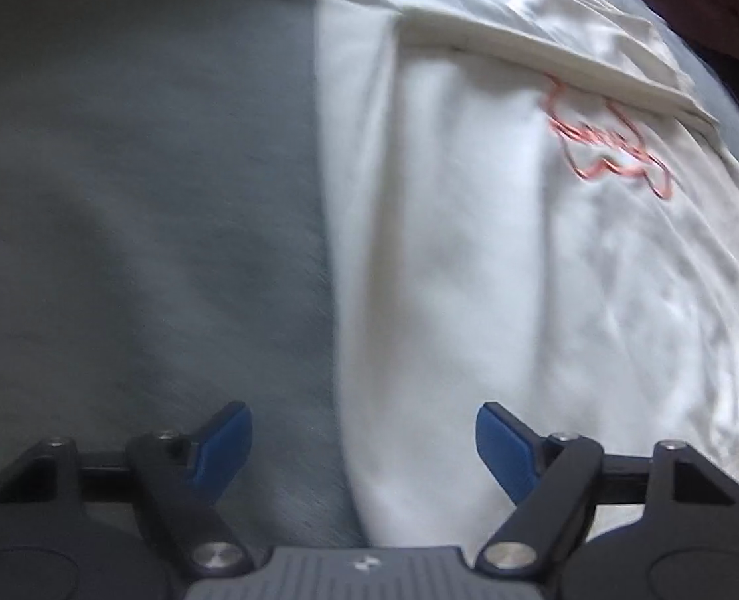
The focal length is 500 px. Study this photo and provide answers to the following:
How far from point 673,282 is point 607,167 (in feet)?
0.287

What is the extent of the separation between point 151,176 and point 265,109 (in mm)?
66

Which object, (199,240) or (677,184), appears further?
(677,184)

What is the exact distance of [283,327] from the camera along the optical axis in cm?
18.0

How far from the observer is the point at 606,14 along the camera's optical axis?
1.482ft

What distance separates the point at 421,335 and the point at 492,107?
154 millimetres

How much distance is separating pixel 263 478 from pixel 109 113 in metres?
0.166

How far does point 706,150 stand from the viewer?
39.1 centimetres

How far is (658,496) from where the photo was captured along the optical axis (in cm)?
7.0

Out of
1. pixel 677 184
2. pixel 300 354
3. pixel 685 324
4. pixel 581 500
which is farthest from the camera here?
pixel 677 184

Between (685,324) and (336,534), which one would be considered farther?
(685,324)

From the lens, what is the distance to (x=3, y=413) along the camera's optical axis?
0.128 meters

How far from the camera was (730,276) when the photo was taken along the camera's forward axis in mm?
320

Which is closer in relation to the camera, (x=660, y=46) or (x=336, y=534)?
(x=336, y=534)

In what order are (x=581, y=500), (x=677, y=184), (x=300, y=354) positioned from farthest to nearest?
(x=677, y=184) → (x=300, y=354) → (x=581, y=500)

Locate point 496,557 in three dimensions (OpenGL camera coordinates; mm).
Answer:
(18, -36, -61)

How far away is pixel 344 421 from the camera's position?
0.569ft

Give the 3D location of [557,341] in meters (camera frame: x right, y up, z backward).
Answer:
(0.087, -0.019, -0.218)

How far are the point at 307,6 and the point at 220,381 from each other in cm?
23.0

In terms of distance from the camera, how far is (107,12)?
0.209 meters

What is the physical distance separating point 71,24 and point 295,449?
241 millimetres

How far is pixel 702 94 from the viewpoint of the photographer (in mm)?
512

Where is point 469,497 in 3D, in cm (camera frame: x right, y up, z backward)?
(3.8, -7.4, -17.4)
